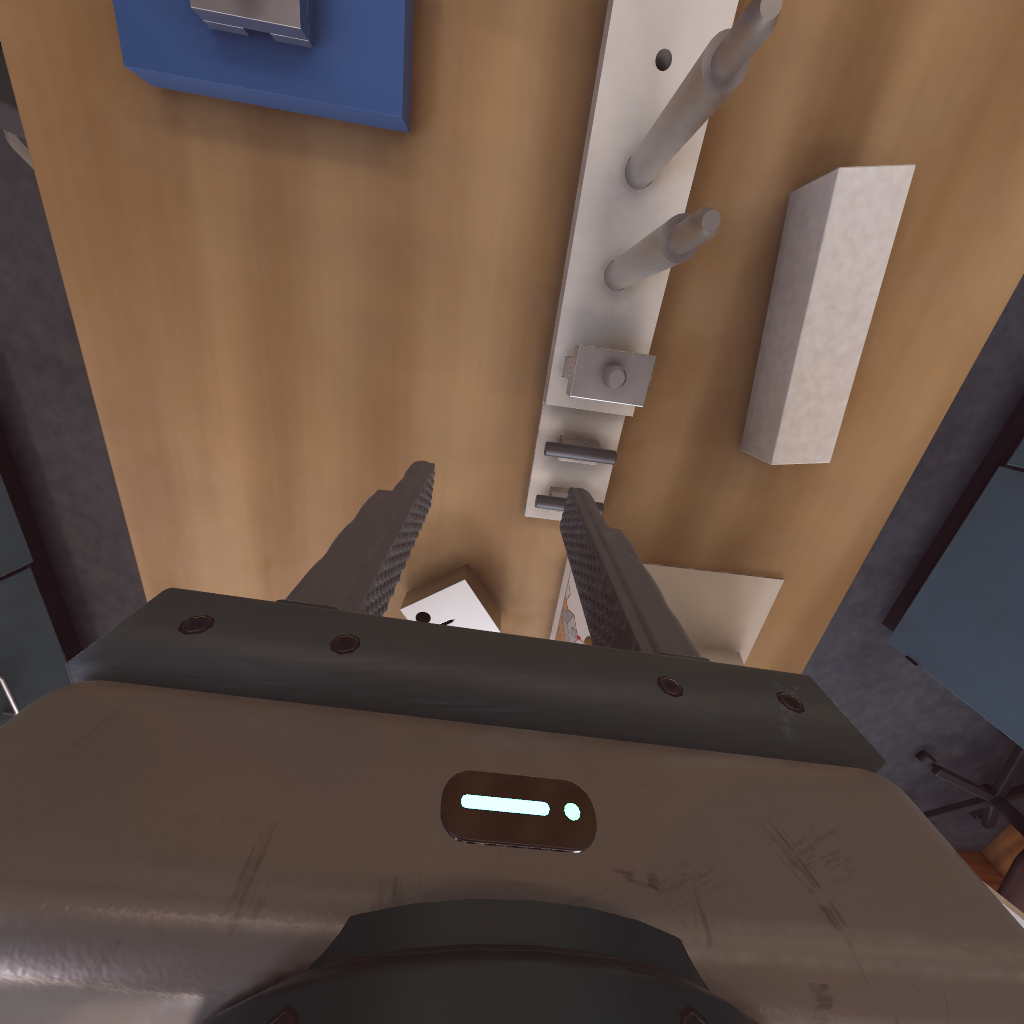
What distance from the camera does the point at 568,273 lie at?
239 mm

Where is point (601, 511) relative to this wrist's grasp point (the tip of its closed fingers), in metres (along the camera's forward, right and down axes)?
(0.088, 0.072, 0.008)

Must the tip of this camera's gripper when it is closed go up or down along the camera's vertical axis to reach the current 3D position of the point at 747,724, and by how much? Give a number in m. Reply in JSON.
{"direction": "down", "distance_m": 0.045}

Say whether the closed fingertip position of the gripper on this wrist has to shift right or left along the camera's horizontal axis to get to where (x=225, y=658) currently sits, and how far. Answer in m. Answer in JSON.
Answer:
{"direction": "left", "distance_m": 0.037}

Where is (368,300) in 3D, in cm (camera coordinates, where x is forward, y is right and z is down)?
(26.5, -9.4, -13.9)

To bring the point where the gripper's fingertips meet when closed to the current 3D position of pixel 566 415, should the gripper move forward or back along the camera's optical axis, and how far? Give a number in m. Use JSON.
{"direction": "forward", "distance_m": 0.080}

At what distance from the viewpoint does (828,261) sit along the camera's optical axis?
224 mm

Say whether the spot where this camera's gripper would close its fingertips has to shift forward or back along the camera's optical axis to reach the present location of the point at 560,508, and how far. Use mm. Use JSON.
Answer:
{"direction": "forward", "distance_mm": 87}

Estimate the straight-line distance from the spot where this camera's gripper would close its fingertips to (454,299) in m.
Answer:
0.147

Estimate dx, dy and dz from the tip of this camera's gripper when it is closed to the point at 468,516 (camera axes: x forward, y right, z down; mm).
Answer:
(119, -29, 12)

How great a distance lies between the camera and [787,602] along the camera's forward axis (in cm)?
36.4

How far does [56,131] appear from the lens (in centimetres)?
22.9

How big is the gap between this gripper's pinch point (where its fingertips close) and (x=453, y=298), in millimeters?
148

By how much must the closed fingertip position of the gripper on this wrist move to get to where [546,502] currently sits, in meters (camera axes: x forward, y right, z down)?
(0.085, 0.032, 0.001)

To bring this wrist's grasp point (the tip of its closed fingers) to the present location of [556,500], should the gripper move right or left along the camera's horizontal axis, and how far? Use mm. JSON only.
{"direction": "right", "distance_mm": 39}

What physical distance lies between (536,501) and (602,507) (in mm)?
49

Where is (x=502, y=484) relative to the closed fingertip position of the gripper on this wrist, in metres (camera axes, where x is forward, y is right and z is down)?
(0.108, -0.001, -0.014)

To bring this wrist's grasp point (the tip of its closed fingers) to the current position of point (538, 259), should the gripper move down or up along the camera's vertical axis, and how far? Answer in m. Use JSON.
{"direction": "up", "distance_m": 0.153}
